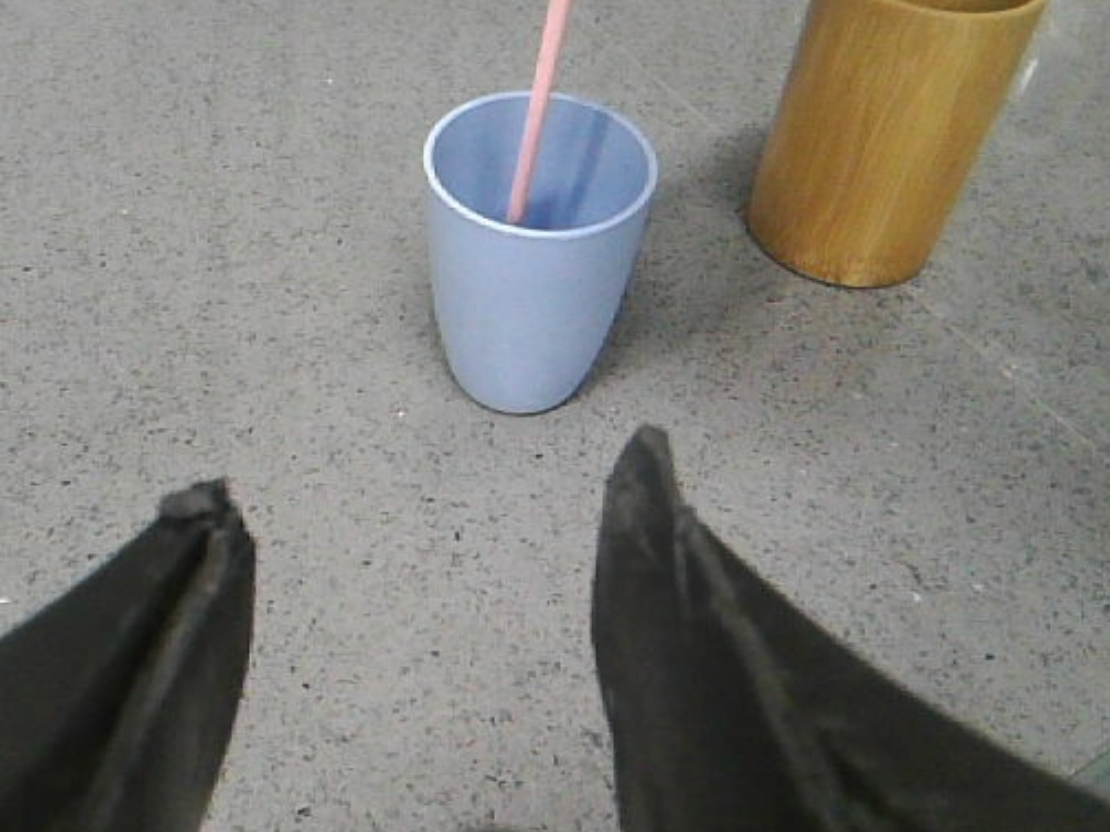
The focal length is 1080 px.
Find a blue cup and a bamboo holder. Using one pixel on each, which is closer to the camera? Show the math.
Blue cup: at (526, 299), depth ≈ 35.7 cm
Bamboo holder: at (835, 221), depth ≈ 45.4 cm
Depths: 35.7 < 45.4
Answer: blue cup
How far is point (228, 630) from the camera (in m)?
0.106
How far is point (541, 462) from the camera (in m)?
0.405
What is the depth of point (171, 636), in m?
0.090
